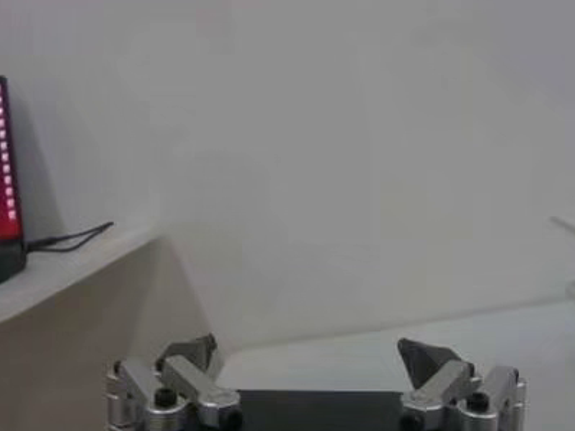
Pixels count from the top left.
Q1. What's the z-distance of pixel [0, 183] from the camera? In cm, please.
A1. 69.4 cm.

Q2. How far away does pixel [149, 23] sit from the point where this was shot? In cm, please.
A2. 65.8 cm.

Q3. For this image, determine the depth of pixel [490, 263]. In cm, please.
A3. 61.0 cm.

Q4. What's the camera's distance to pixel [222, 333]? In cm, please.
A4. 68.9 cm.

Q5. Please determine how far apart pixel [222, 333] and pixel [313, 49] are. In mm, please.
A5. 412 mm.

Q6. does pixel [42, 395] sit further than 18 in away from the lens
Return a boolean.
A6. True

